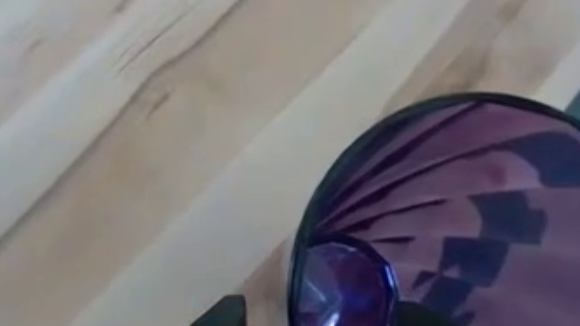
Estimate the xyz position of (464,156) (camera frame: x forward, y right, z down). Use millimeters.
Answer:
(142, 43, -1)

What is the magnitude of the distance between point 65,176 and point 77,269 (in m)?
0.04

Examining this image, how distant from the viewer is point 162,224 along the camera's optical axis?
0.26m

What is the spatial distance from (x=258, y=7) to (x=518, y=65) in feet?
0.46

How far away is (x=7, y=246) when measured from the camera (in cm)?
24.7

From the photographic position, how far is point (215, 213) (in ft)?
0.87

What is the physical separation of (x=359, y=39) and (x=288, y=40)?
0.04 meters

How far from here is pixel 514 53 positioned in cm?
31.2

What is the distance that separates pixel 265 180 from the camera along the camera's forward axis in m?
0.27

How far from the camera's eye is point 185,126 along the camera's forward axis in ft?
0.90

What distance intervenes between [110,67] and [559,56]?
0.24 m

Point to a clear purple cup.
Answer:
(500, 290)

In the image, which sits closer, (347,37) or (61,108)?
(61,108)

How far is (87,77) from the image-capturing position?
27.1 centimetres

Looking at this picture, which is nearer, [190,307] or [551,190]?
[551,190]

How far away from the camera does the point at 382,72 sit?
0.30 meters

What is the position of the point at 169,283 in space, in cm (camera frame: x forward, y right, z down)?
(25.5, -5.5, 5.5)

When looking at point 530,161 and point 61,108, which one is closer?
point 530,161
